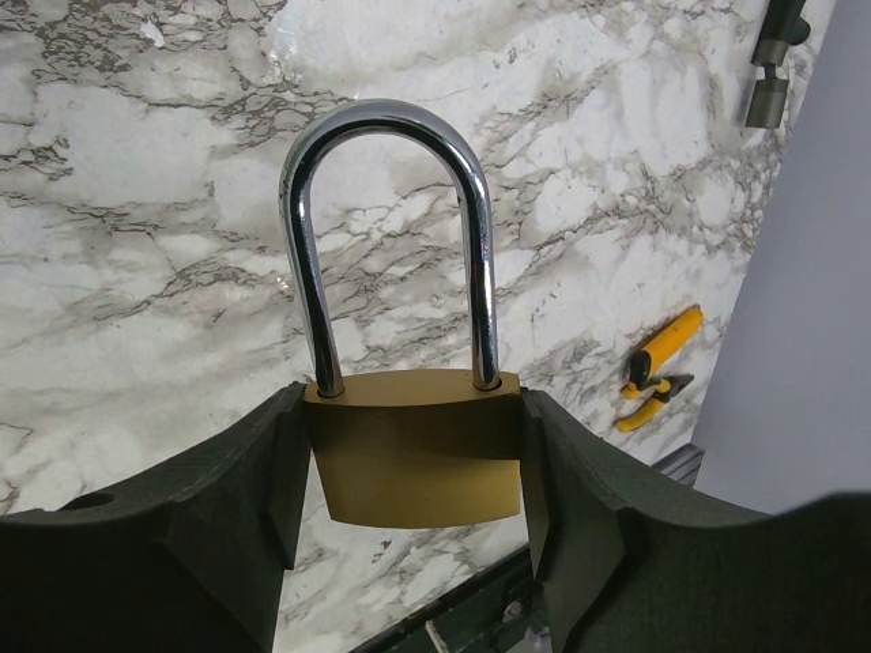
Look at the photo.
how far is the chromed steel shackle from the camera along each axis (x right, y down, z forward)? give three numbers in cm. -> (-1.5, -4.6, 11.2)
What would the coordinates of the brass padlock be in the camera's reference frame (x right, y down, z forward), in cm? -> (-0.6, 3.0, 14.1)
